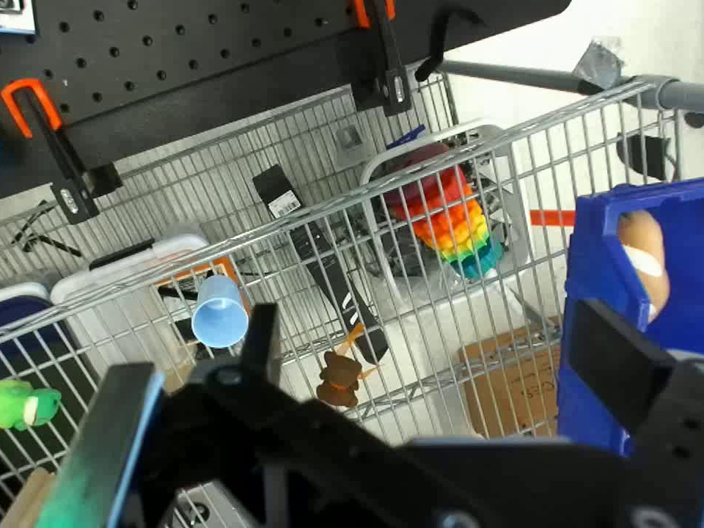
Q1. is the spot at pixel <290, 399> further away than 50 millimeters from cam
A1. Yes.

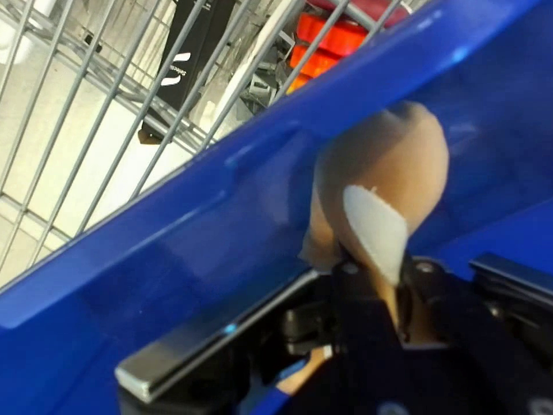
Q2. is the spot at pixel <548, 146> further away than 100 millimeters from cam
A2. Yes.

